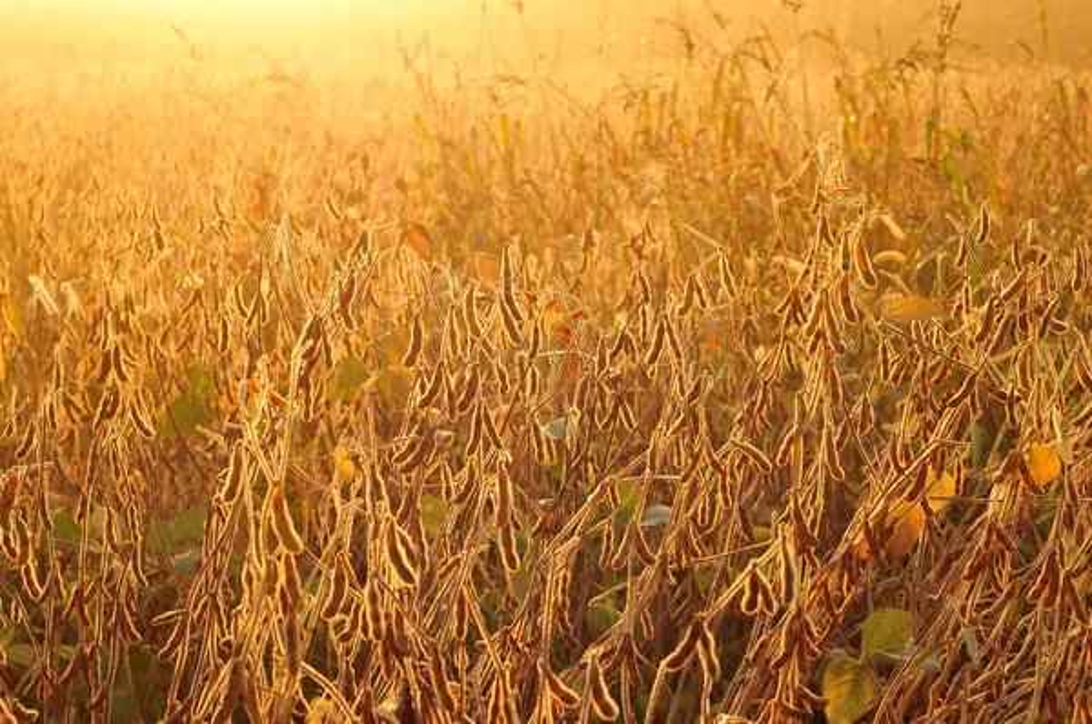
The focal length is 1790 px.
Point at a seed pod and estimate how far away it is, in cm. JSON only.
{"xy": [399, 555], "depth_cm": 120.9}
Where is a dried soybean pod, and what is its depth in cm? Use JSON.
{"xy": [337, 588], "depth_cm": 123.0}
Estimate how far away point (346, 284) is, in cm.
133.2
